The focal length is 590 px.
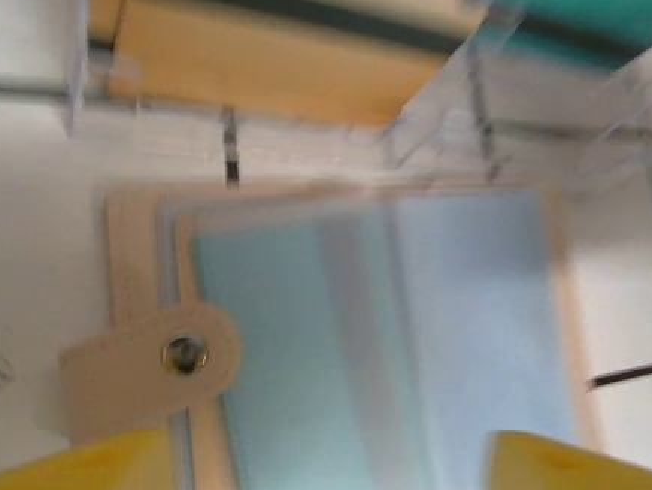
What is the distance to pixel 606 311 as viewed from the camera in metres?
0.23

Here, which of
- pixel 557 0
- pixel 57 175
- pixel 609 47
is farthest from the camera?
pixel 609 47

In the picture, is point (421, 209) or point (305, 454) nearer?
point (305, 454)

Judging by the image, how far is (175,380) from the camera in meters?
0.12

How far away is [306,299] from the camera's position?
170 mm

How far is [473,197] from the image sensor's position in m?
0.21

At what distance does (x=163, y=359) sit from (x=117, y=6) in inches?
3.05

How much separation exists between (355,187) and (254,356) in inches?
2.48

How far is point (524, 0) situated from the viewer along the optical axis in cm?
17.3

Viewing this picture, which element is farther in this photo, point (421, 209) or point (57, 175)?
point (421, 209)

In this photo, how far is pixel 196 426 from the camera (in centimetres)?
14.6

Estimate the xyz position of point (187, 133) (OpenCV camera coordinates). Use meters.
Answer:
(-0.039, -0.031, 0.164)

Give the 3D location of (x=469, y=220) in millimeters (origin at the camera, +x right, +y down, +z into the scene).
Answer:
(50, -9, 205)

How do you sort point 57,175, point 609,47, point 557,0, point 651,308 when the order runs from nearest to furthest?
point 57,175, point 557,0, point 609,47, point 651,308

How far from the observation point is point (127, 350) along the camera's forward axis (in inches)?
4.93

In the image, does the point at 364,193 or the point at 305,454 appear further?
the point at 364,193

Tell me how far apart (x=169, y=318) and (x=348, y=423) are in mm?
66

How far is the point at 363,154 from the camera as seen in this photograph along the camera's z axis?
0.19 m

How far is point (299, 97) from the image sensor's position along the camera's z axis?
16.8cm

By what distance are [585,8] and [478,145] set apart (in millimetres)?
56

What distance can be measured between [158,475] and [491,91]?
18.8 centimetres

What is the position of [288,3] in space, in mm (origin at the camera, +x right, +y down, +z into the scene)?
(-9, -55, 134)

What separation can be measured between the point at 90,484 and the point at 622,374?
0.696ft
